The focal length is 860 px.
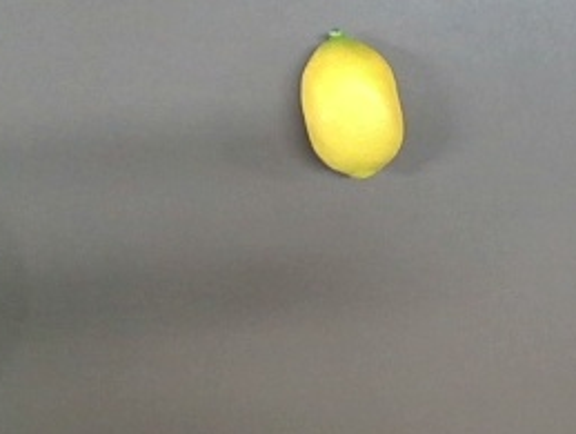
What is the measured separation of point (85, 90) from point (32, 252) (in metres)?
0.119

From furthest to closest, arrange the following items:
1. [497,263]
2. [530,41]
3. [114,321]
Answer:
[114,321]
[497,263]
[530,41]

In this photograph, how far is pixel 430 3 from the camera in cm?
54.6

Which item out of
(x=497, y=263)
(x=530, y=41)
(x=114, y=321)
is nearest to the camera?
(x=530, y=41)

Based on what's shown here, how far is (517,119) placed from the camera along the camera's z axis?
55.7 centimetres

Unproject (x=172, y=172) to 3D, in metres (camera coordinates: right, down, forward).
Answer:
(-0.076, -0.031, 0.592)

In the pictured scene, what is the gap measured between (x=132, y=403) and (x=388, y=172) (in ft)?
0.809

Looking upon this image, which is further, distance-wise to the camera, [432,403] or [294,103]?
[432,403]

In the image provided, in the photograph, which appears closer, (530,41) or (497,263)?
(530,41)

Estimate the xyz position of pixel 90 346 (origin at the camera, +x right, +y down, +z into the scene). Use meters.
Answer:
(-0.136, 0.089, 0.628)

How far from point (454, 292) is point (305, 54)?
0.628 feet

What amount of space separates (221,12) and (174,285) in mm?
189

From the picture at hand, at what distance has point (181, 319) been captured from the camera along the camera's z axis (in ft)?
2.021

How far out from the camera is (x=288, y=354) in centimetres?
61.4

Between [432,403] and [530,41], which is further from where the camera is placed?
[432,403]

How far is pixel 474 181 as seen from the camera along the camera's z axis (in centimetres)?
57.0

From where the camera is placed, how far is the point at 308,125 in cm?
53.1

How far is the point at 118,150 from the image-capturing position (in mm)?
592

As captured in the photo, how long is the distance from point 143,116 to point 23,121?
8.0 centimetres

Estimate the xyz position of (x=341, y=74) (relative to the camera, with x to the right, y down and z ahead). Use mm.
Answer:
(32, -85, 511)

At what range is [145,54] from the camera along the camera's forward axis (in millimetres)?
575

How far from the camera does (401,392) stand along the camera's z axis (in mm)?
611

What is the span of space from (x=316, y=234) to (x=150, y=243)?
0.374 feet
